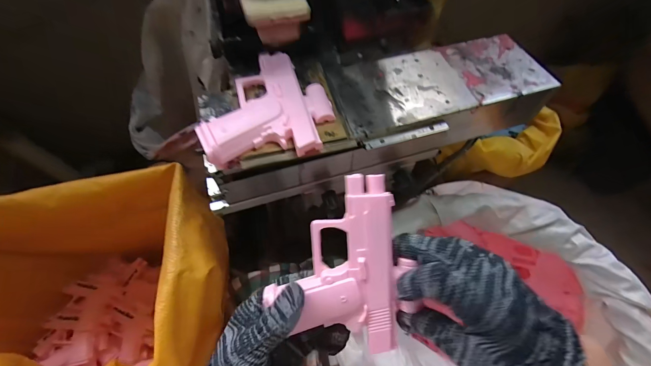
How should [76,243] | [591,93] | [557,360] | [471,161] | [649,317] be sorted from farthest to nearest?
[591,93] → [76,243] → [471,161] → [649,317] → [557,360]

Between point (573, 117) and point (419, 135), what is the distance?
4.672 feet

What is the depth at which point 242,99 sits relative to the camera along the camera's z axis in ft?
0.99

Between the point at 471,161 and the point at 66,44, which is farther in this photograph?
the point at 66,44

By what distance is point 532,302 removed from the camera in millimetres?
193

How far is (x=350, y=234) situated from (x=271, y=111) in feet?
0.46

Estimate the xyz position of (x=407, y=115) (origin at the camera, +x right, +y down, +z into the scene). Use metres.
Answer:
(0.090, -0.075, 0.324)

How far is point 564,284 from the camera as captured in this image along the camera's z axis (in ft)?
1.76

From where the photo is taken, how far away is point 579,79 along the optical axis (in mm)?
1240

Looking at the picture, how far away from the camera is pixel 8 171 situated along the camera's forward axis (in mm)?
959

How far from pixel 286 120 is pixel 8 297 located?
0.90 metres

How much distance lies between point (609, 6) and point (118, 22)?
177.1 centimetres

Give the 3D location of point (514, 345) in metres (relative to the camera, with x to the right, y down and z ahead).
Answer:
(0.118, 0.102, 0.184)

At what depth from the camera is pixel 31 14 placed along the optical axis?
0.83 m

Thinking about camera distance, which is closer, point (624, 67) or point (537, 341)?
point (537, 341)

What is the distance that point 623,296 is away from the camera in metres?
0.35

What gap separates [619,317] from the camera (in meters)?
0.35

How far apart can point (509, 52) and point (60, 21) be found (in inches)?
47.53

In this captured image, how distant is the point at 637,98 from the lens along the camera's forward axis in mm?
1031

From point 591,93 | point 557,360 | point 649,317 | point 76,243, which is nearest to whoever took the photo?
point 557,360

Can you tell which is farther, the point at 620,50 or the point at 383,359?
the point at 620,50

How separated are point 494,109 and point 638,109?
1158 mm

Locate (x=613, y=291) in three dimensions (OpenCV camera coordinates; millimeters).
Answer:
(352, 133, 360)
